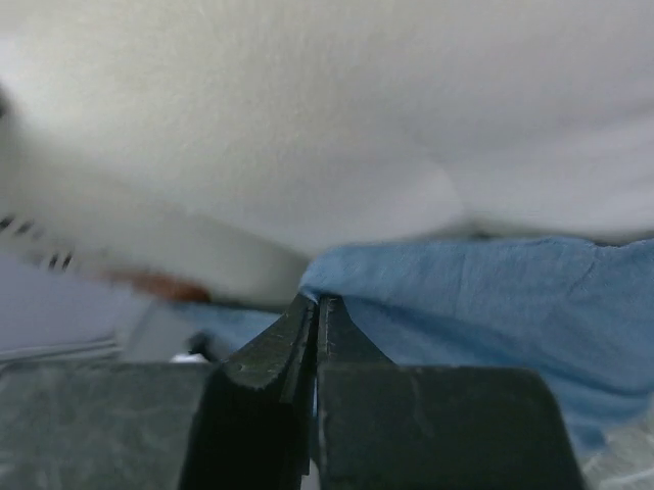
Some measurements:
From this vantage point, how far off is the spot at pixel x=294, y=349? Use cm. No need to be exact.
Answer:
8 cm
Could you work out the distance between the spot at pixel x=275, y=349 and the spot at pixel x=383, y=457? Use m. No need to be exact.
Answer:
0.06 m
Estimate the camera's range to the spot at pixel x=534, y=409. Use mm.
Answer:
32 mm
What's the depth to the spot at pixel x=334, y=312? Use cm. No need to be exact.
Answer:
11 cm
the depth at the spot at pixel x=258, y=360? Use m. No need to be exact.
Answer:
0.08 m
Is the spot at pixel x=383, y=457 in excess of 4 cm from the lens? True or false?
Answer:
false
